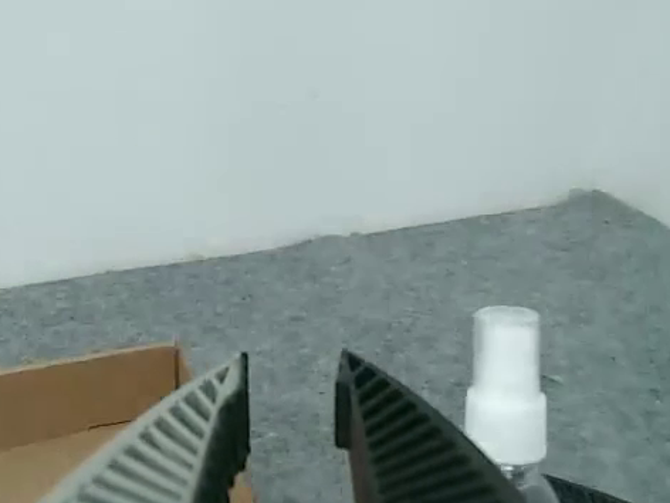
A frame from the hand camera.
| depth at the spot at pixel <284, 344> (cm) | 48.7 |
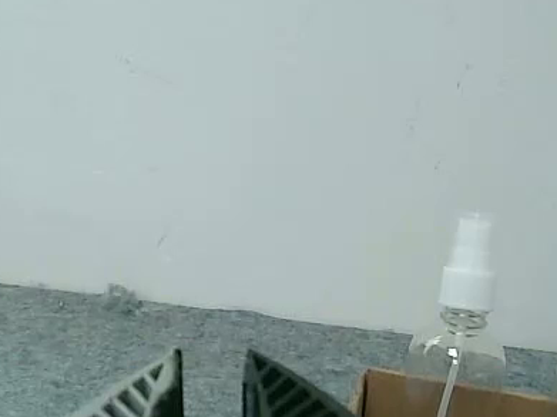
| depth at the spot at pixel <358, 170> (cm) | 46.1 |
